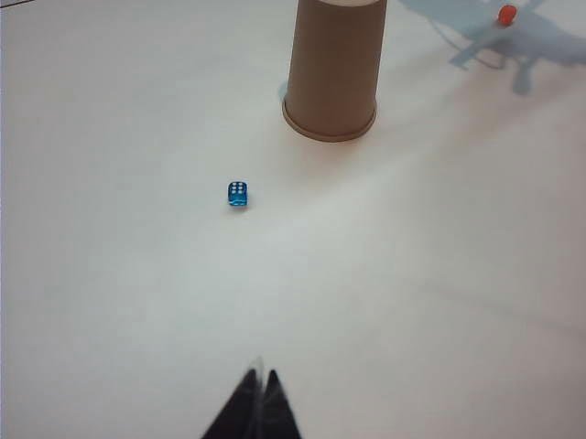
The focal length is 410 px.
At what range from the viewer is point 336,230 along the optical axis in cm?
26.1

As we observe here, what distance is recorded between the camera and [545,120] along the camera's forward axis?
0.33m

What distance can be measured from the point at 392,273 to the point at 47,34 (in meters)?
0.36

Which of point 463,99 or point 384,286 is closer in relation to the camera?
point 384,286

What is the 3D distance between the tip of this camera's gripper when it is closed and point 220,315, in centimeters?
13.6

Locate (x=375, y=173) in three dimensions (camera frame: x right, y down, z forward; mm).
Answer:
(52, -33, 290)

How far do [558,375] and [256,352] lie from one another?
0.16m

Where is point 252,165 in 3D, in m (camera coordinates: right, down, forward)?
(-0.034, -0.038, 0.288)

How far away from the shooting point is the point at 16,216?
0.839 ft

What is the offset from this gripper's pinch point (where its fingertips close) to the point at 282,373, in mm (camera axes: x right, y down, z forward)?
(0, 39, 115)

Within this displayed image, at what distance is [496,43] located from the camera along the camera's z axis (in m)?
0.39

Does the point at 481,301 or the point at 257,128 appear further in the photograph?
the point at 257,128

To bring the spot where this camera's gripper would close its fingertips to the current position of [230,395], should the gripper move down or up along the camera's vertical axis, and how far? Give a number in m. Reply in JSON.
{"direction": "down", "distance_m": 0.047}

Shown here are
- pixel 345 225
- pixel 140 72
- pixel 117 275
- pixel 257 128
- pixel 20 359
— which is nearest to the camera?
pixel 20 359

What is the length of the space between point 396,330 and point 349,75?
16.1 centimetres

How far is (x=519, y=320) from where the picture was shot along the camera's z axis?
0.759ft

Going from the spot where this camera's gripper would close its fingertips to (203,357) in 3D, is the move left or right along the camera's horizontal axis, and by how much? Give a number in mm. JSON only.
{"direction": "left", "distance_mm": 40}

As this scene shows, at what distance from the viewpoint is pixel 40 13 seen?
0.38 meters

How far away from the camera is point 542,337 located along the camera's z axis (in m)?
0.23

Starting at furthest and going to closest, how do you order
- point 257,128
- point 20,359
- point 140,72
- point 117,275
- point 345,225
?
point 140,72 > point 257,128 > point 345,225 > point 117,275 > point 20,359

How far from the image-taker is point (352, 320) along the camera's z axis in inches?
8.95

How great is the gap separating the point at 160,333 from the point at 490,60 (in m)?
0.35

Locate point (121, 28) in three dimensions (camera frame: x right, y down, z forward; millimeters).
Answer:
(-161, -172, 374)

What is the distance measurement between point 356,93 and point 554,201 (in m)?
0.15

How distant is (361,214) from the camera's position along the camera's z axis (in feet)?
0.88

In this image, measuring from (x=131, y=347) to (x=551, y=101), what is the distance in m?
0.36

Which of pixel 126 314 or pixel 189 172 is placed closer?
pixel 126 314
